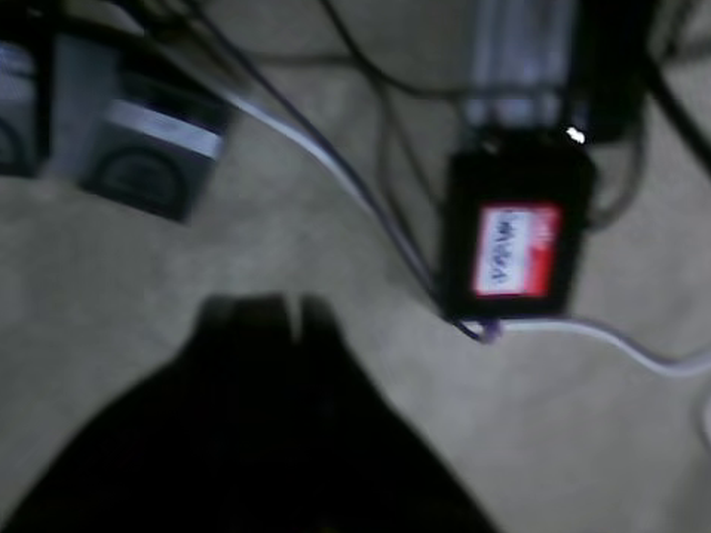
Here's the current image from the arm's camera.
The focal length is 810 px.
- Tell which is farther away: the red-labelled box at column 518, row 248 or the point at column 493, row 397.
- Probably the point at column 493, row 397.
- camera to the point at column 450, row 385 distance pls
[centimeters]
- The camera is 82.4 cm from the point at column 450, row 385.
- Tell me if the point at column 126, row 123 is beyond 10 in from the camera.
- Yes.
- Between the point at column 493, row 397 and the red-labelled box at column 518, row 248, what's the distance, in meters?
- 0.245 m or so.
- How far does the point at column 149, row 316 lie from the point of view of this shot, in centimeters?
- Close to 72.4 cm.
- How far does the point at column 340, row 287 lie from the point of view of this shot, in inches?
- About 29.2 in from the camera.
